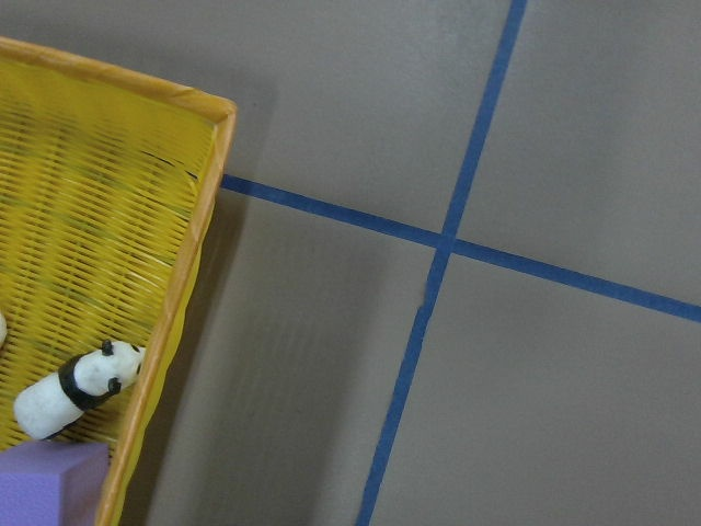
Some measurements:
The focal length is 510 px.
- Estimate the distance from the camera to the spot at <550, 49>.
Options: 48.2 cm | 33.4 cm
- 33.4 cm
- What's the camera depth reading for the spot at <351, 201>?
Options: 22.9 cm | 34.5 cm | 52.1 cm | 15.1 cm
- 34.5 cm
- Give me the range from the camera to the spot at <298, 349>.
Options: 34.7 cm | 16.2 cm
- 34.7 cm
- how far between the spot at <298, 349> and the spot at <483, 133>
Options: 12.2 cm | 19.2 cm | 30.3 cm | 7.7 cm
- 19.2 cm
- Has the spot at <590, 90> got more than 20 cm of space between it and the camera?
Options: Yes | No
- Yes
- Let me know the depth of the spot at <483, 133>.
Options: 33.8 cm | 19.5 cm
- 33.8 cm
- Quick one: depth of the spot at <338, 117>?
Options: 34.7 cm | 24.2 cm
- 34.7 cm
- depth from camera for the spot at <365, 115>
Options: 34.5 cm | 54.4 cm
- 34.5 cm
